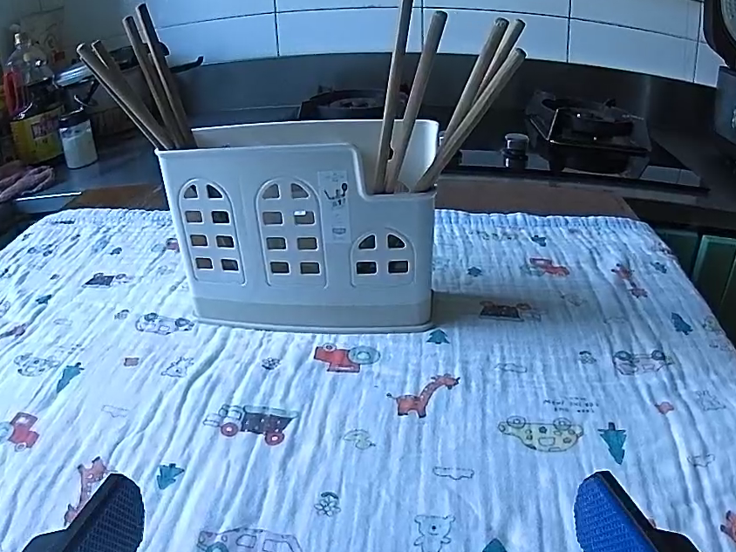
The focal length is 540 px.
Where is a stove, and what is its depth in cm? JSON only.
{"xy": [562, 138], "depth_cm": 83.5}
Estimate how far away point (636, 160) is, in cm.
79.9
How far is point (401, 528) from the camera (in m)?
0.253
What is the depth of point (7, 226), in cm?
79.0
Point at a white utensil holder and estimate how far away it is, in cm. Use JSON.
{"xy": [286, 241], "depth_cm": 36.1}
